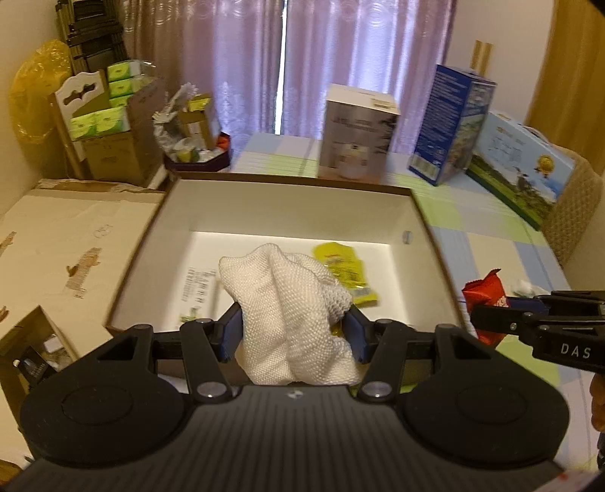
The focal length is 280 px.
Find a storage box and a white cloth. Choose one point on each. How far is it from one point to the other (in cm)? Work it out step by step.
Storage box: at (461, 96), depth: about 43.7 cm
White cloth: at (290, 299), depth: about 11.9 cm
Gap in the image plane: about 45.0 cm
Depth gap = 43.7 - 11.9 = 31.8 cm
Straight-line distance = sqrt(gap in the image plane^2 + depth gap^2) = sqrt(45.0^2 + 31.8^2) = 55.1 cm
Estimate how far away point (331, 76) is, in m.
1.26
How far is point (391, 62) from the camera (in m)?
1.14
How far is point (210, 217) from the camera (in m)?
0.41
